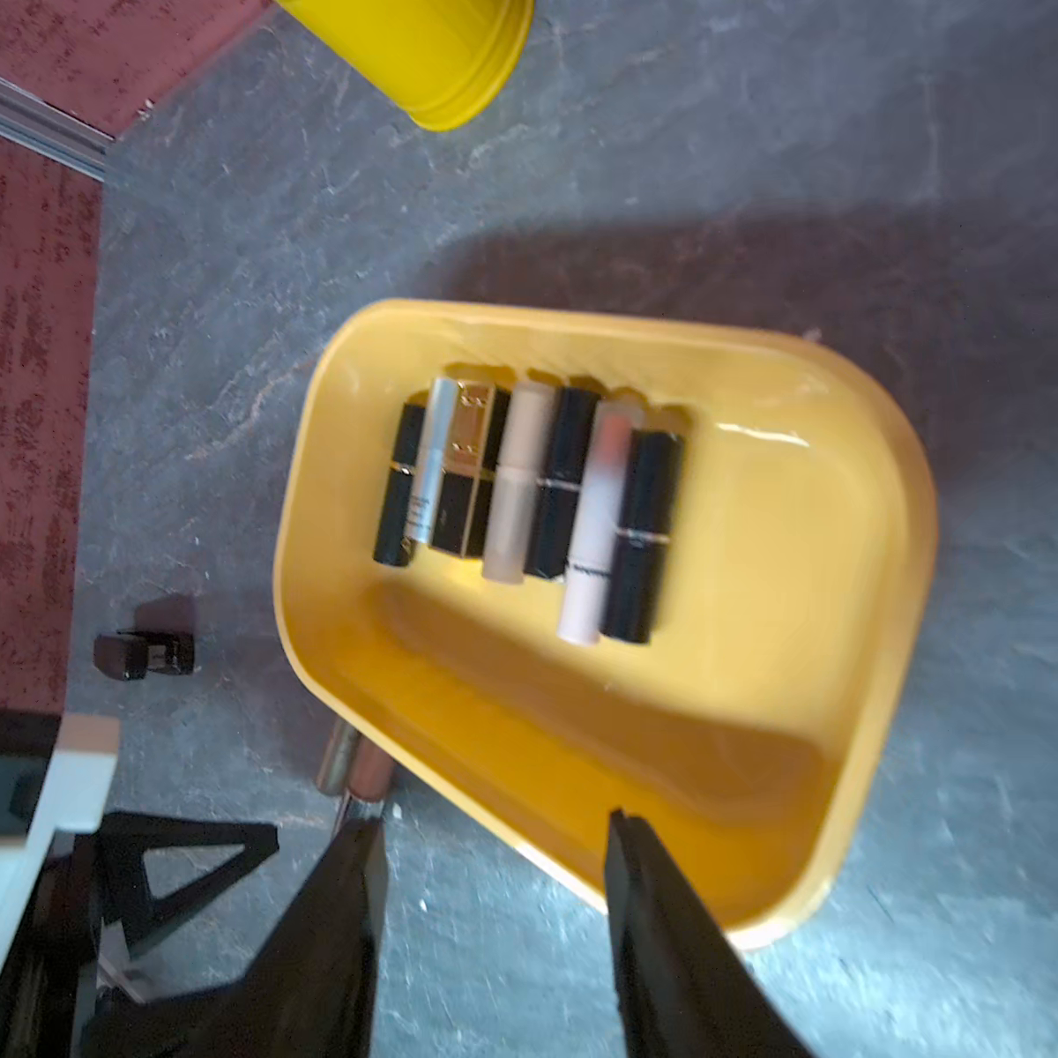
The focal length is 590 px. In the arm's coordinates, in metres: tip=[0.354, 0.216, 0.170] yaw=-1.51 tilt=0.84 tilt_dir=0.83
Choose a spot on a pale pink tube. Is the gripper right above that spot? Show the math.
Pale pink tube: at (592, 521)
Where the gripper would land: (750, 707)
Offset right in the image ≈ -0.052 m
Offset up in the image ≈ 0.064 m
Image right, in the arm's axes = (cos(yaw), sin(yaw)) = (cos(-1.51), sin(-1.51)) = (0.061, -0.998)
Image up, in the arm's axes = (-sin(yaw), cos(yaw)) = (0.998, 0.061)
Move = offset right * image right + offset up * image up = -0.052 * (0.061, -0.998) + 0.064 * (0.998, 0.061) = (0.061, 0.056) m
Target = tip + move = (0.354, 0.216) + (0.061, 0.056) = (0.415, 0.272) m
Distance to move = sqrt(0.061^2 + 0.056^2) = 0.083 m
Lined up (within 0.02 m)? 0.083 >= 0.02, so no
